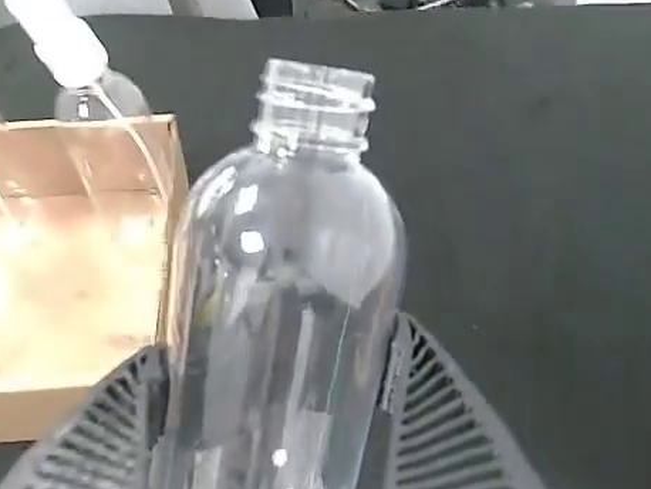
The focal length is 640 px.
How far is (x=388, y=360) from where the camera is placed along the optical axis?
123 millimetres

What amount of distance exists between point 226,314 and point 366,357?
2.7cm

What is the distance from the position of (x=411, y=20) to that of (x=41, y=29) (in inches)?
9.64

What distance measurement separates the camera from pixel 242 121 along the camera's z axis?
0.371 meters

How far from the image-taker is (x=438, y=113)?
368mm

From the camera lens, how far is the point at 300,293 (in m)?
0.107

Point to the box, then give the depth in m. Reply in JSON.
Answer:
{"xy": [22, 401], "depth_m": 0.252}

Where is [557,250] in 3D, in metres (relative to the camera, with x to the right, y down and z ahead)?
(0.111, 0.003, 0.315)

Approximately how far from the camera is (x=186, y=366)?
0.384 feet

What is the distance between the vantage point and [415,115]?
36.7 centimetres

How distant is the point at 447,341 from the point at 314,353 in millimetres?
189

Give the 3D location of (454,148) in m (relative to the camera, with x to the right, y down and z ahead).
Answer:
(0.070, -0.052, 0.353)

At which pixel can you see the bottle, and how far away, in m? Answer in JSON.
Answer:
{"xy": [277, 331], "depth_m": 0.109}

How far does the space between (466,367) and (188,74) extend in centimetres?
24.4

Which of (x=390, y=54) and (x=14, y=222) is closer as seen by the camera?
(x=14, y=222)

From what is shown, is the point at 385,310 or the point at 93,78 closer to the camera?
the point at 385,310

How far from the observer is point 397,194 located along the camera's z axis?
0.337 metres

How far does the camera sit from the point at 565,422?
10.64 inches

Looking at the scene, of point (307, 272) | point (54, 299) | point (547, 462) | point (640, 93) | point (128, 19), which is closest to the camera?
point (307, 272)
